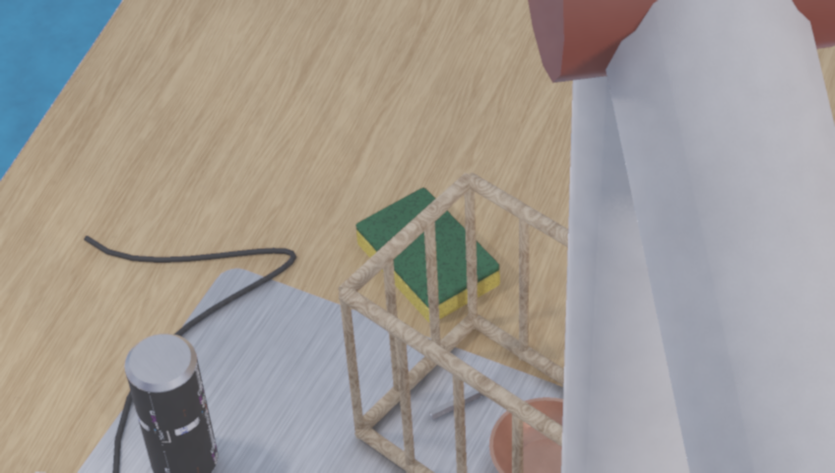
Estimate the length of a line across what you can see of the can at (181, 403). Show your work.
Real size: about 5.1 cm
Endpoints: (137, 413), (205, 398)
Size in pixels = sqrt((205 - 137)^2 + (413 - 398)^2) = 70 px
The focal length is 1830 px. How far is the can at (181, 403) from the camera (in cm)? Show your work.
Distance from the camera = focal length * real size / size in pixels = 1830 * 5.1 / 70 = 133.3 cm
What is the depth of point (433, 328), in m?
1.45
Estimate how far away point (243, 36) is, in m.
1.75
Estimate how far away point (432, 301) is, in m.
1.43
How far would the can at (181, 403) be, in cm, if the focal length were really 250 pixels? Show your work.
Distance from the camera = focal length * real size / size in pixels = 250 * 5.1 / 70 = 18.2 cm
